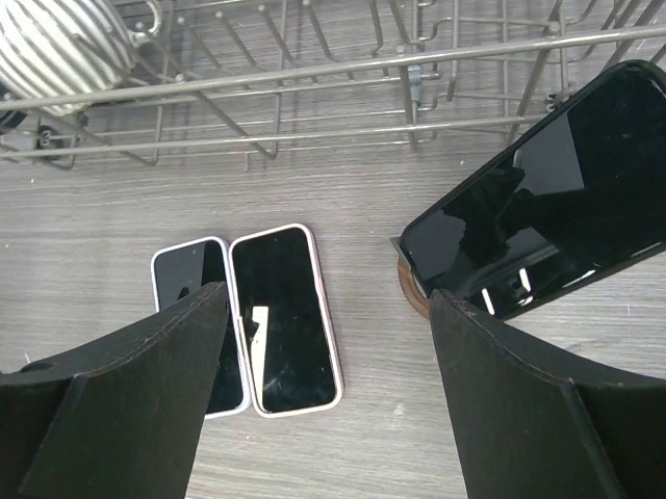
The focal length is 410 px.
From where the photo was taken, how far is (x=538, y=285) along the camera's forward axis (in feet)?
0.663

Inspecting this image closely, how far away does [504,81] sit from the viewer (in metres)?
0.325

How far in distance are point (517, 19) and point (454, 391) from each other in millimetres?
330

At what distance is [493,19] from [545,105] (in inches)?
3.37

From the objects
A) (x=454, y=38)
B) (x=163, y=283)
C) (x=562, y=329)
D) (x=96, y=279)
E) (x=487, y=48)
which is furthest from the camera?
(x=96, y=279)

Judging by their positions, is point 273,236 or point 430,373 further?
point 273,236

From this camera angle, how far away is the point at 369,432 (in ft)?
1.039

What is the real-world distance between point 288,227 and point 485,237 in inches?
6.81

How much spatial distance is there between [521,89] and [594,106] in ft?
0.556

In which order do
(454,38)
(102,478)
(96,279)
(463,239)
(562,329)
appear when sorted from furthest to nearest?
(96,279) → (454,38) → (562,329) → (463,239) → (102,478)

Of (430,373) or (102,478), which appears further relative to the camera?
(430,373)

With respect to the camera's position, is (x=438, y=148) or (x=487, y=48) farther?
(x=438, y=148)

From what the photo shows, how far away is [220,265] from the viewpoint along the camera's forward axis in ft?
1.152

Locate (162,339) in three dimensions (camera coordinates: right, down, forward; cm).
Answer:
(-4.0, 2.1, 9.5)

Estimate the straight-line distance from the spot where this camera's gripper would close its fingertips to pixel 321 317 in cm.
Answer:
18.1

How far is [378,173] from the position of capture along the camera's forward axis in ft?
1.117

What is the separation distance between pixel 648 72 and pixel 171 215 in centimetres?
35.7

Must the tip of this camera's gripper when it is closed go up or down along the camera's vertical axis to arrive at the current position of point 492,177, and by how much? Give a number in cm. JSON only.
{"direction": "up", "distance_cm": 5.4}

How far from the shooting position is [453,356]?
0.400 feet

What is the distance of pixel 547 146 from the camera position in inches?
7.31

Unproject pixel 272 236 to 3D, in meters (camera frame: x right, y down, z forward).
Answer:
(-0.053, -0.011, 0.344)

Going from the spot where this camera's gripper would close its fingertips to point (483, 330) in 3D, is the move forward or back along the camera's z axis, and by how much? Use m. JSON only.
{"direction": "back", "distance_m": 0.050}

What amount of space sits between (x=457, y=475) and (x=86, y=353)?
297 mm

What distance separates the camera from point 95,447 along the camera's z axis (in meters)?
0.070

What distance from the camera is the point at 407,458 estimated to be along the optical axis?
1.011ft

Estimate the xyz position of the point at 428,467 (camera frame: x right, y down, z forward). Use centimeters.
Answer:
(7.0, 16.4, 30.4)

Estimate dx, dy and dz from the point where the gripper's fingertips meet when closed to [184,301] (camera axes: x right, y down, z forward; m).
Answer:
(-0.042, -0.002, -0.027)
